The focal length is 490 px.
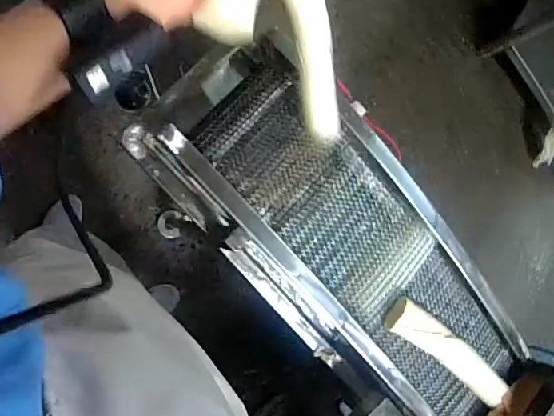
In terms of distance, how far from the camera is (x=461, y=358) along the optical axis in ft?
2.40

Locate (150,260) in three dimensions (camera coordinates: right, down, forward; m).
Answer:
(-0.367, 0.156, 1.409)

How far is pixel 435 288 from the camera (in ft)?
2.41

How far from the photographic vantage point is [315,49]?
539 millimetres

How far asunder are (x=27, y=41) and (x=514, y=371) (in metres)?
0.89

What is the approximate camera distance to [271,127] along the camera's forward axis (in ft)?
2.14

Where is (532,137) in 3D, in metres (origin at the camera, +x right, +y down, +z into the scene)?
(1.081, -0.235, 1.833)

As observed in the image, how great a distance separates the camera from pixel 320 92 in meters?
0.58

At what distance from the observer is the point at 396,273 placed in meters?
0.70

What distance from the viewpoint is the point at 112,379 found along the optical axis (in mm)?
235

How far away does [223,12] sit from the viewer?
1.242 ft

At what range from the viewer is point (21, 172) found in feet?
3.92

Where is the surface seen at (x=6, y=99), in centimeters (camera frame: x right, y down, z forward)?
(-17.2, -6.8, 27.6)
